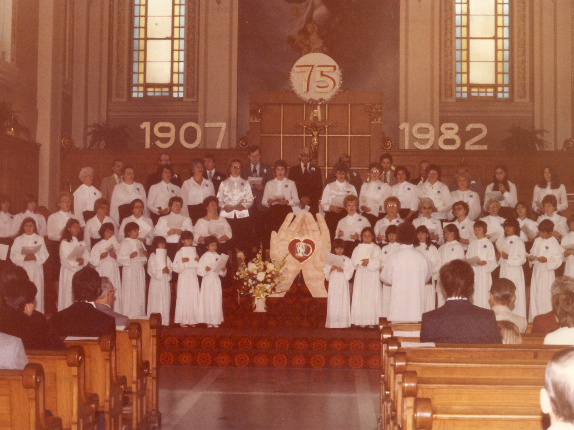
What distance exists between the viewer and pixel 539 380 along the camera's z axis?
138 inches

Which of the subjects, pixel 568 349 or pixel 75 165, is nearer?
pixel 568 349

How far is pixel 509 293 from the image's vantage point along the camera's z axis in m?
5.55

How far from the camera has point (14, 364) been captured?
403cm

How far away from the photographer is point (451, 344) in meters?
4.75

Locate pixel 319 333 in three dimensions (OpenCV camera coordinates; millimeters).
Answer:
(401, 1469, 9538)

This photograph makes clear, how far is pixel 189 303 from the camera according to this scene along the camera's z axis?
1007cm

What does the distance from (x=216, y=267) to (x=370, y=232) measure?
6.83 ft

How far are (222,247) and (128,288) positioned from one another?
1417 millimetres

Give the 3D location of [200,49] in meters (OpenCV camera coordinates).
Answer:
(-2.04, -3.89, 18.00)

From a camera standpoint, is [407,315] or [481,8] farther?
[481,8]

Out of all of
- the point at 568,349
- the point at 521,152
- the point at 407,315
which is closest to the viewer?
the point at 568,349

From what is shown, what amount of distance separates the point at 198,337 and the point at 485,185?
328 inches

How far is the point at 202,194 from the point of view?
11.7 m

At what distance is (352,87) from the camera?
1790 centimetres

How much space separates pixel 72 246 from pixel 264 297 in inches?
108

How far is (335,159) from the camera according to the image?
1639 cm

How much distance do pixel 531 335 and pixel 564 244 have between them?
17.9 ft

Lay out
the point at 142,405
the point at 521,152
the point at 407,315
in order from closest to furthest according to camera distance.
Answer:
the point at 142,405 → the point at 407,315 → the point at 521,152

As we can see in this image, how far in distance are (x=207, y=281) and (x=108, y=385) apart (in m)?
4.93

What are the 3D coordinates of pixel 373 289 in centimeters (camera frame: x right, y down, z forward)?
(114, 97, 1007)

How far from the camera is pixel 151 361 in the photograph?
6.51m

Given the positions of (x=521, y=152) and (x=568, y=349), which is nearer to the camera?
(x=568, y=349)
